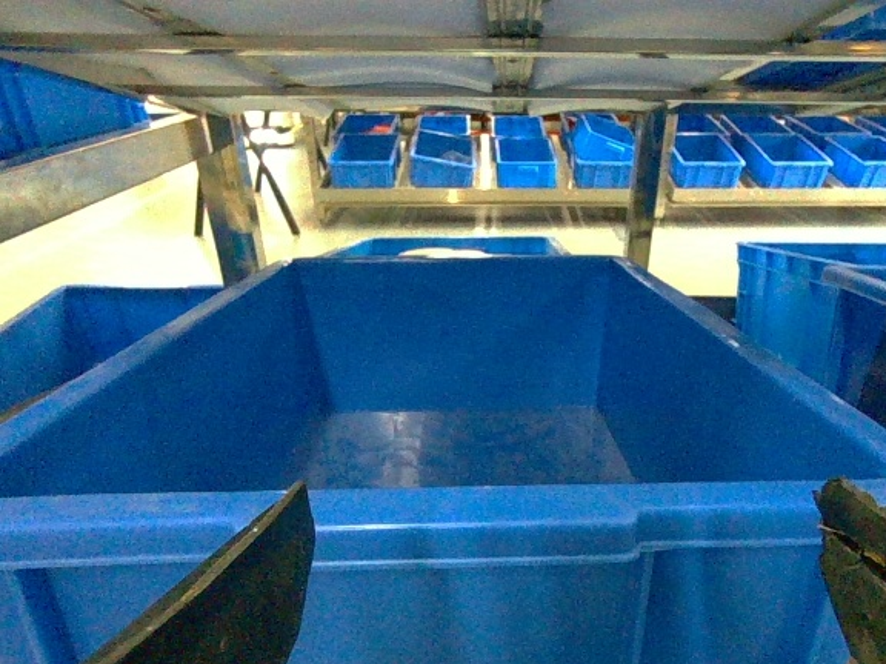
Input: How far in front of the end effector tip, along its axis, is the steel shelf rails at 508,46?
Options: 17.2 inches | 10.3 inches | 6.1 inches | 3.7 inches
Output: 17.2 inches
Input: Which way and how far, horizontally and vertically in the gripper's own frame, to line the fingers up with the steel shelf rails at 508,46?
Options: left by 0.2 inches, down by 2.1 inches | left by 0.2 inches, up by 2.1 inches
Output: left by 0.2 inches, up by 2.1 inches
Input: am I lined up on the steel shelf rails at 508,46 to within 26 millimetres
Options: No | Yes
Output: No
